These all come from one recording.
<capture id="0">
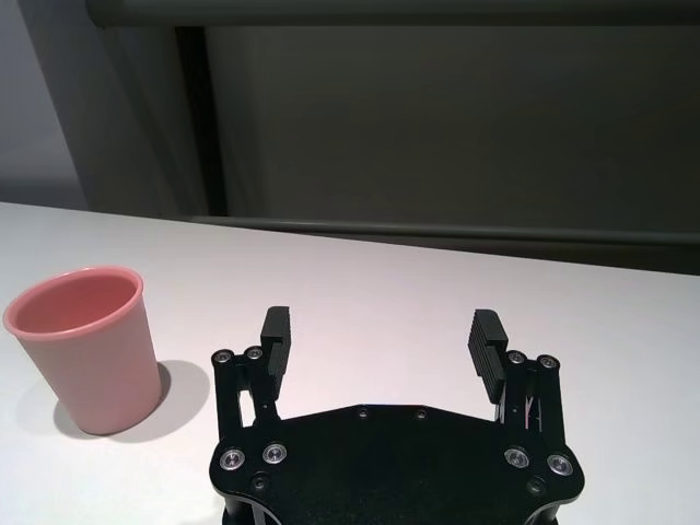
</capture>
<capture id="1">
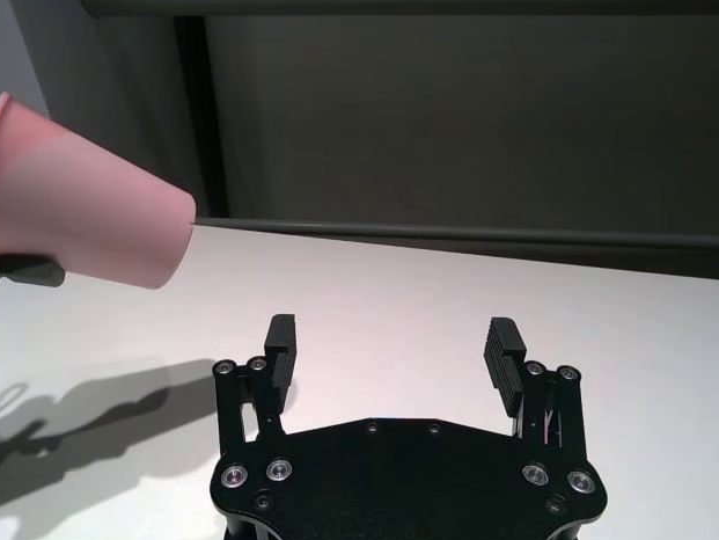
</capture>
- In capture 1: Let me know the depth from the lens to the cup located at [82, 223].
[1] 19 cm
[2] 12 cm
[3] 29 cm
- 1
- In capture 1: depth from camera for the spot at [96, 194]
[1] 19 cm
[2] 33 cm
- 1
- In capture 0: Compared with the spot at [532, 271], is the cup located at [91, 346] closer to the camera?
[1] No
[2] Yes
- 2
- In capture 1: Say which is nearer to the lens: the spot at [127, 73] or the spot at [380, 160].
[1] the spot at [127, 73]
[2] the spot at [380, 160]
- 1
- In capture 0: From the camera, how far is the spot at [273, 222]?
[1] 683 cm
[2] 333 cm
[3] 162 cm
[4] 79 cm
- 4
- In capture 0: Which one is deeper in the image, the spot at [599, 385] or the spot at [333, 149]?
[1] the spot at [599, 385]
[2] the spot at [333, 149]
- 2
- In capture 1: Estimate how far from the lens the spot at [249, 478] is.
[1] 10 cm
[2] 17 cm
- 1
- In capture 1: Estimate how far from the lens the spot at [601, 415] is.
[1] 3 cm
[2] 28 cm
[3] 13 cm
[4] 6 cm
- 2
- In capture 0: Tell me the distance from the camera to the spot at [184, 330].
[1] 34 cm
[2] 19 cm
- 1
